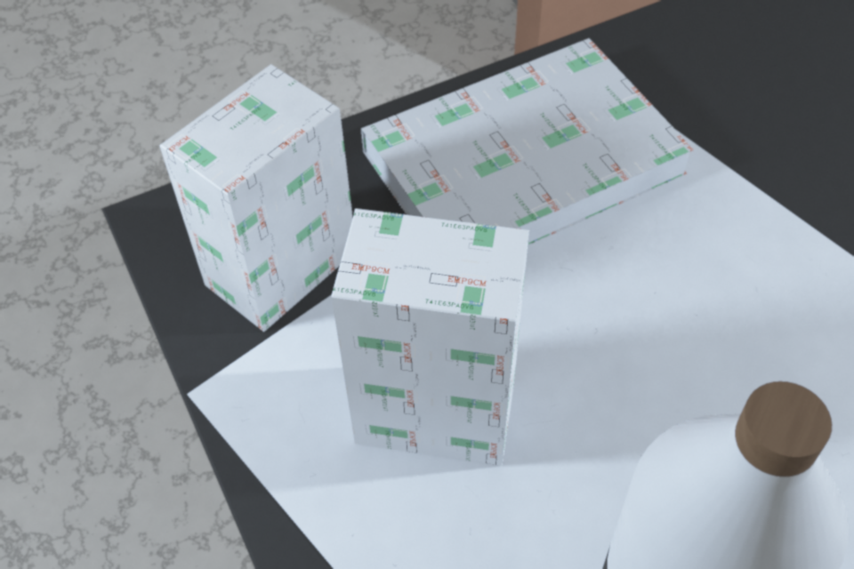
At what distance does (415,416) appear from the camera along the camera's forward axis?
2.170 ft

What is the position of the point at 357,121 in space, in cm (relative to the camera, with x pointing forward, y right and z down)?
(88.7, -5.9, -13.8)

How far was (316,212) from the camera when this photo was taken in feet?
2.392

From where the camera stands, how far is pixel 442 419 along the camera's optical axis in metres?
0.658

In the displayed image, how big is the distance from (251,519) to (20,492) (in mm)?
1191

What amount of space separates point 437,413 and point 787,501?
0.984 ft

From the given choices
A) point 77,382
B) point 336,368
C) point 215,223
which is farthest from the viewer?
point 77,382

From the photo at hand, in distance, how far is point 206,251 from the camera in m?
0.735

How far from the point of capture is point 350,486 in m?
0.691

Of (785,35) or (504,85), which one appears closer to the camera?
(504,85)

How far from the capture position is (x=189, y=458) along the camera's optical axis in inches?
68.85

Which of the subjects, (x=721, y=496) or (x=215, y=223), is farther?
(x=215, y=223)

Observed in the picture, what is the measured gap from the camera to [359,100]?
2.231m

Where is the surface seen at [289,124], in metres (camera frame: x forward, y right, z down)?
(0.673, -0.088, -0.103)

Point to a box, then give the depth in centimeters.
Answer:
(263, 193), 66.8 centimeters

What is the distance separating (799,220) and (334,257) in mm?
362

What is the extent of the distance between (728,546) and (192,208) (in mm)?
433

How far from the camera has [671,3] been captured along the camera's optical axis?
0.968 meters
